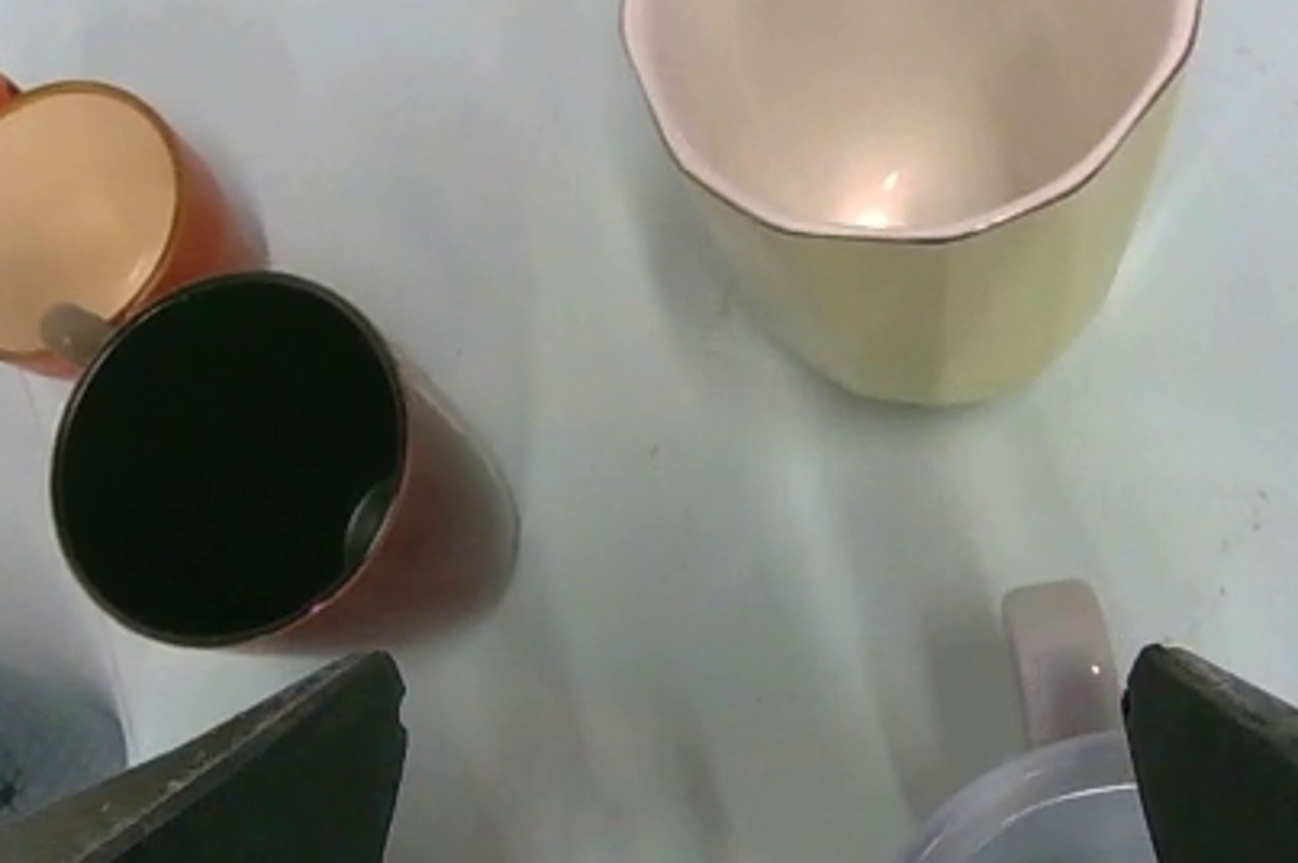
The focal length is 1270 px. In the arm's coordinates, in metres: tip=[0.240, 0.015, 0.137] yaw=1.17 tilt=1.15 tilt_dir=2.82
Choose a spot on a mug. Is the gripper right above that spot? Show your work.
Mug: at (66, 201)
Going straight down, the gripper lands at: (865, 746)
Error right in the image ≈ -0.168 m
Error up in the image ≈ 0.119 m
Image right, in the arm's axes = (cos(yaw), sin(yaw)) = (cos(1.17), sin(1.17)) = (0.390, 0.921)
Image up, in the arm's axes = (-sin(yaw), cos(yaw)) = (-0.921, 0.390)
Move = error right × image right + error up × image up = -0.168 × (0.390, 0.921) + 0.119 × (-0.921, 0.390) = (-0.175, -0.108) m
Goal = tip + move = (0.240, 0.015) + (-0.175, -0.108) = (0.065, -0.093) m
Length of the move = √((-0.175)² + (-0.108)²) = 0.206 m
Lined up (within 0.02 m)? 0.206 ≥ 0.02, so no
